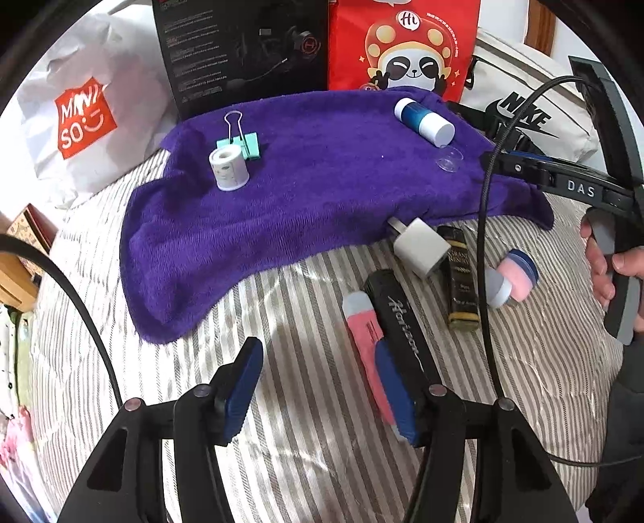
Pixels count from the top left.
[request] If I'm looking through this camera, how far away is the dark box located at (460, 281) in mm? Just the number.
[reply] 143
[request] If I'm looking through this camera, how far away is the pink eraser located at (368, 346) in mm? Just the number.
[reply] 125
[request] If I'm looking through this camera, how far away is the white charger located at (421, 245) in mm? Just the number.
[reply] 138
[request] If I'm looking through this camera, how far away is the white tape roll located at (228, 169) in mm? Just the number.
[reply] 176
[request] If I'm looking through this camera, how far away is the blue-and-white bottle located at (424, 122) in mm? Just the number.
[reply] 219
